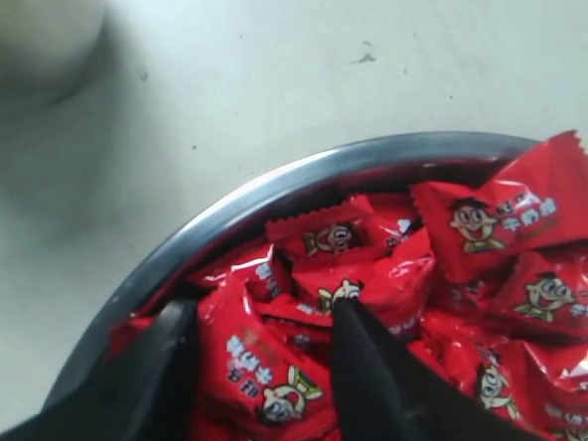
- lateral move to align with the steel bowl near <381, 164>: Right: 0.032 metres
- the steel bowl near <381, 164> vertical offset from gripper line, end-effector frame: Up: 0.034 metres
- vertical end effector jog to the red candy near <273, 391> in wrist frame: Down: 0.012 metres
